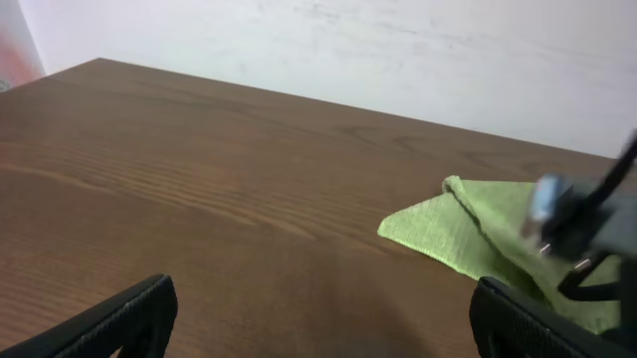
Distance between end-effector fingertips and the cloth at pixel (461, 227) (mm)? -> Approximately 311mm.
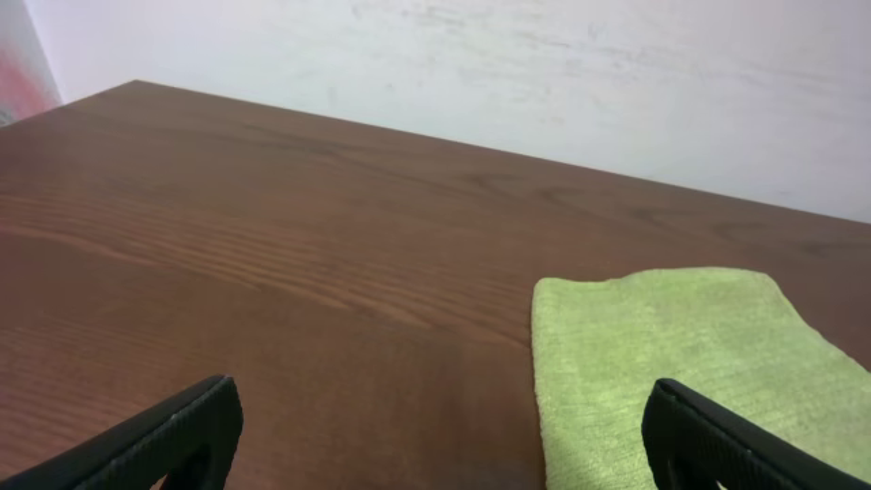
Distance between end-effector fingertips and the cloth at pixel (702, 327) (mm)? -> Approximately 342mm.
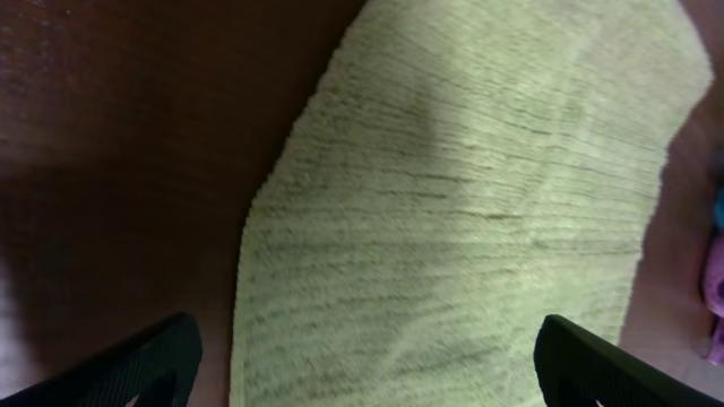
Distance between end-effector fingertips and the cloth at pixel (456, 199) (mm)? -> Approximately 88mm.
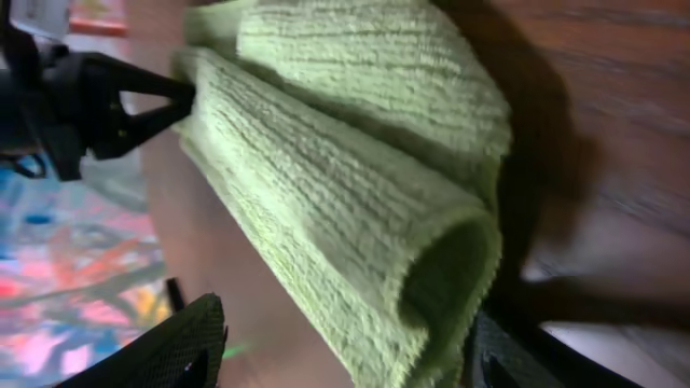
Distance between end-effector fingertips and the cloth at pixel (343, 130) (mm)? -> Approximately 53mm.
